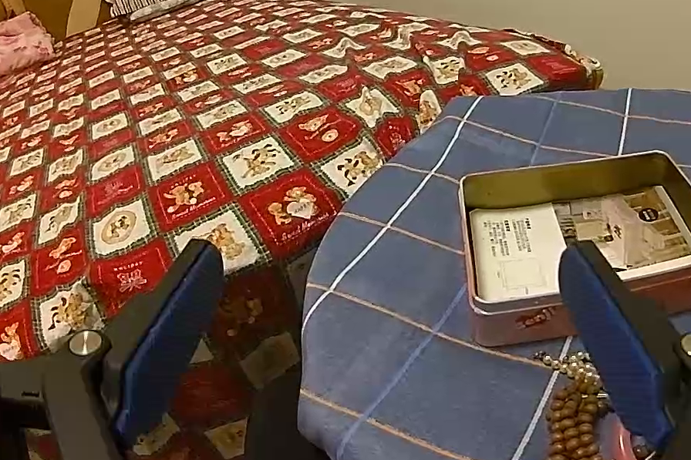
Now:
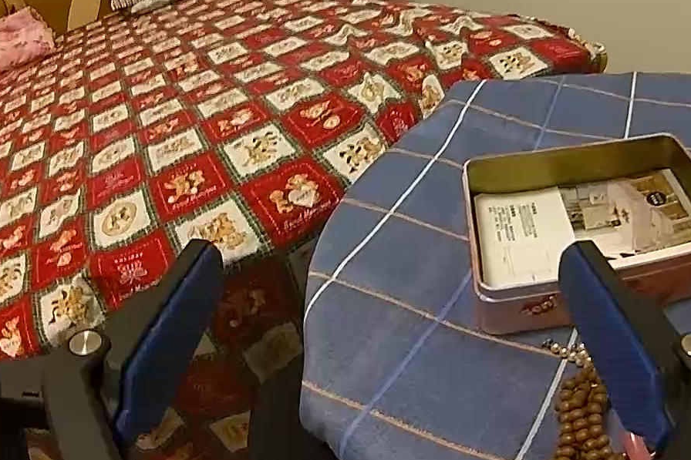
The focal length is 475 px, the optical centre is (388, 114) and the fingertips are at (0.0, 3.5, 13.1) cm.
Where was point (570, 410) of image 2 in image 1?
[560, 420]
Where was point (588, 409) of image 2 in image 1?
[579, 419]
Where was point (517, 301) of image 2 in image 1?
[511, 314]
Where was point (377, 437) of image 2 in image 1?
[374, 444]
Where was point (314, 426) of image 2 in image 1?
[311, 433]
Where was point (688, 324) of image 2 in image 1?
[686, 328]
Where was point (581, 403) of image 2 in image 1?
[571, 413]
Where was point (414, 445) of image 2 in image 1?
[409, 452]
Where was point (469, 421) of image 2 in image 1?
[463, 429]
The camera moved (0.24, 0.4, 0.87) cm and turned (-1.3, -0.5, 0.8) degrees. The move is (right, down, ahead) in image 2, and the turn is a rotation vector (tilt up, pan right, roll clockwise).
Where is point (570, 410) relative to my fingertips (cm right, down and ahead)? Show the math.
Match in image 1: (560, 420)
Lens distortion: too large to triangulate
Estimated depth ≈ 22.1 cm
Right of the camera ≈ 10.5 cm
Down from the camera ≈ 17.2 cm
From the fingertips = (right, down, depth) - fingertips = (10.5, 17.2, 22.1) - (0.0, 3.5, 13.1) = (10.5, 13.7, 9.0) cm
Between the fingers? no
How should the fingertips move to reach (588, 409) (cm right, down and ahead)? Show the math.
Match in image 1: (579, 419)
Lens distortion: too large to triangulate
Estimated depth ≈ 21.6 cm
Right of the camera ≈ 11.5 cm
Down from the camera ≈ 16.9 cm
From the fingertips = (right, down, depth) - fingertips = (11.5, 16.9, 21.6) - (0.0, 3.5, 13.1) = (11.5, 13.4, 8.5) cm
Between the fingers? no
